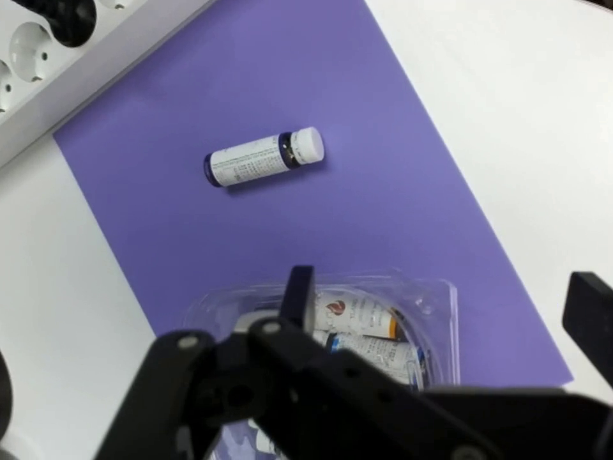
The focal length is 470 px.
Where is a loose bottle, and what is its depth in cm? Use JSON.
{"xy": [262, 156], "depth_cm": 29.7}
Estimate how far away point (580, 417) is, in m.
0.09
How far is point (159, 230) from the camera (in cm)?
35.2
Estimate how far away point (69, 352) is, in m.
0.39
